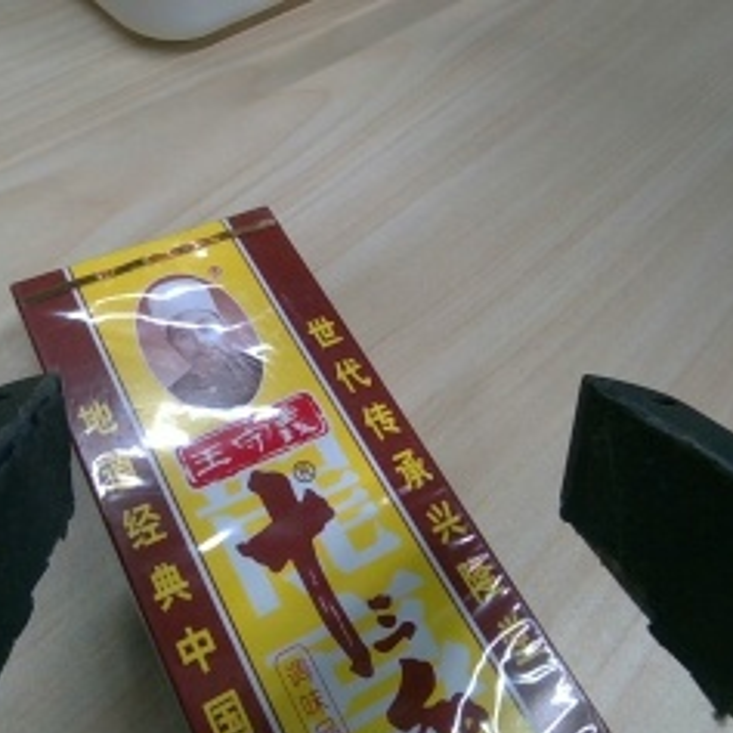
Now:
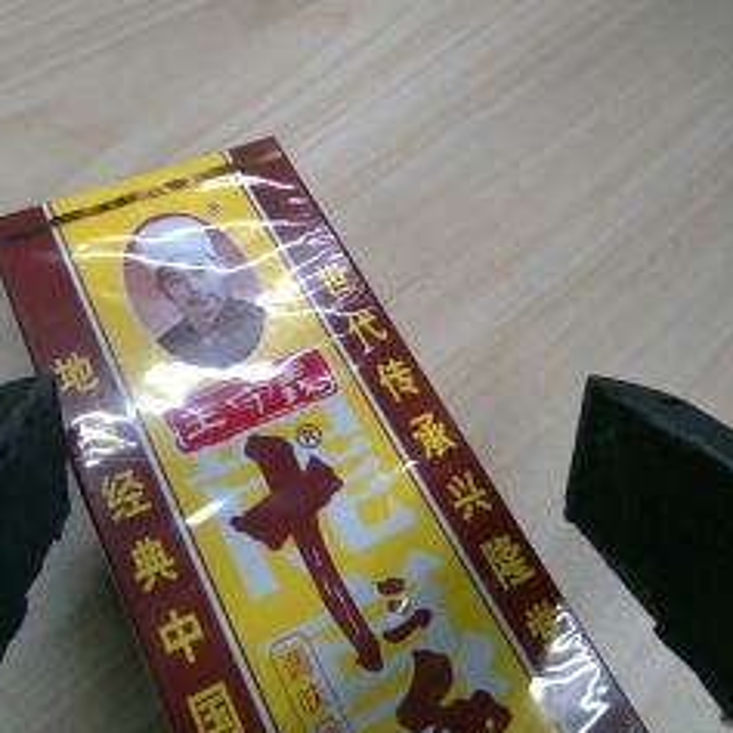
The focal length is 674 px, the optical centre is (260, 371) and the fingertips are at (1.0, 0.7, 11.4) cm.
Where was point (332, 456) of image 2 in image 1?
[325, 488]
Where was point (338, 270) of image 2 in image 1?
[326, 324]
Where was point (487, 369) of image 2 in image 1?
[461, 409]
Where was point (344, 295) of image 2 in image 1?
[333, 346]
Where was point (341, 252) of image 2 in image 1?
[328, 307]
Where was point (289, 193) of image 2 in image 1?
[281, 256]
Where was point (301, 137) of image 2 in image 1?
[290, 202]
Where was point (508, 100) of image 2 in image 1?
[474, 168]
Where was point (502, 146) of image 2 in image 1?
[470, 209]
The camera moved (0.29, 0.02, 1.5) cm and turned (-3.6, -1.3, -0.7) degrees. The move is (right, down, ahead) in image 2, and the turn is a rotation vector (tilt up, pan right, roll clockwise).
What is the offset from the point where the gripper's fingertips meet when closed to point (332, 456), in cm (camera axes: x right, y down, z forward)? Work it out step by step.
Same point in image 1: (325, 488)
Lens distortion: small
With the camera's turn undone = (325, 488) rotated by (3.6, 1.3, 0.7) degrees = (339, 446)
Parallax in y = 446 − 456 = -10 px
Pixels from centre = 446 − 371 = 75 px
Depth = (focal length × move down − pixels from centre × move ahead) / parallax = (674 × 0.02 − 75 × 1.5) / (-10) = (13.48 − 112.5) / (-10) = -99.02 / (-10) = 9.9 cm
Right of the camera = (x − centre x) × depth / focal length = (332 − 260) × 9.9 / 674 = 1.1 cm
Down from the camera = (y − centre y) × depth / focal length = (456 − 371) × 9.9 / 674 = 1.2 cm
From the fingertips = (right, down, depth) − fingertips = (1.1, 1.2, 9.9) − (1.0, 0.7, 11.4) = (0.1, 0.5, -1.5) cm
Would closing now pinch that exact spot? yes
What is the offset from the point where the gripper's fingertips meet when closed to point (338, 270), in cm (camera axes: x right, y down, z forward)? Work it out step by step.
Same point in image 1: (326, 324)
Lens distortion: small
With the camera's turn undone = (326, 324) rotated by (3.6, 1.3, 0.7) degrees = (343, 282)
Parallax in y = 282 − 270 = 12 px
Pixels from centre = 282 − 371 = -89 px
Depth = (focal length × move down − pixels from centre × move ahead) / parallax = (674 × 0.02 − (-89) × 1.5) / 12 = (13.48 − (-133.5)) / 12 = 146.98 / 12 = 12.2 cm
Right of the camera = (x − centre x) × depth / focal length = (338 − 260) × 12.2 / 674 = 1.4 cm
Down from the camera = (y − centre y) × depth / focal length = (270 − 371) × 12.2 / 674 = -1.8 cm
From the fingertips = (right, down, depth) − fingertips = (1.4, -1.8, 12.2) − (1.0, 0.7, 11.4) = (0.4, -2.5, 0.8) cm
Would closing now pinch that exact spot? no
